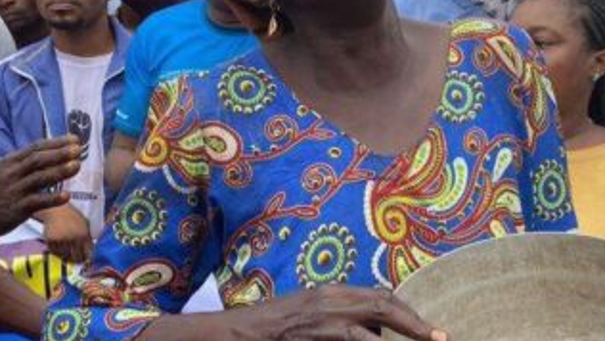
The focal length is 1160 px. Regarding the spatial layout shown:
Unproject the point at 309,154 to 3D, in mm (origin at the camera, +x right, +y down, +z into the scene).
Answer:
(10, -25, 1742)

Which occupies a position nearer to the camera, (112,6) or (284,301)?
(284,301)

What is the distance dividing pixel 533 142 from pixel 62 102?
281 centimetres

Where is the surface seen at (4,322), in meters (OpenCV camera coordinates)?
(-0.66, 0.34, 2.56)

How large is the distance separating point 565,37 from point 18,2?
3135 millimetres

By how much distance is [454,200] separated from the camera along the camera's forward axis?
1.72 m

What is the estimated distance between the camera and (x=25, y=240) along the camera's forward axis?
3828 mm

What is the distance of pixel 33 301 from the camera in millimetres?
2558

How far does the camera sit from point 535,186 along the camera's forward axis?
186 centimetres

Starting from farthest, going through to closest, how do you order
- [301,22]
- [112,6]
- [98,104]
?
[112,6] → [98,104] → [301,22]

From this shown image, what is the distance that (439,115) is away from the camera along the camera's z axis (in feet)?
5.82

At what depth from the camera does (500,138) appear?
1781 millimetres

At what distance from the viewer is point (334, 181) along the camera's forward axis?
171cm

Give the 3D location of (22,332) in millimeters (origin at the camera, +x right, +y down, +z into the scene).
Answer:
(-616, 355, 2549)

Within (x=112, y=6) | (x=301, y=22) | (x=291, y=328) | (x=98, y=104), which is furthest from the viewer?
(x=112, y=6)

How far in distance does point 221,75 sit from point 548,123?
20.8 inches

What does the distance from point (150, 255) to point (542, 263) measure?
22.7 inches

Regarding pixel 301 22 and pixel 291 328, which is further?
pixel 301 22

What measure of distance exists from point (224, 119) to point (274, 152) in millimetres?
94

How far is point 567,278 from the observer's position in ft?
5.32

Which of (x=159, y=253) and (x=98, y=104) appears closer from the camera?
(x=159, y=253)

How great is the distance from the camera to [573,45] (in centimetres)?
344

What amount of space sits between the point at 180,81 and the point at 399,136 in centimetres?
36
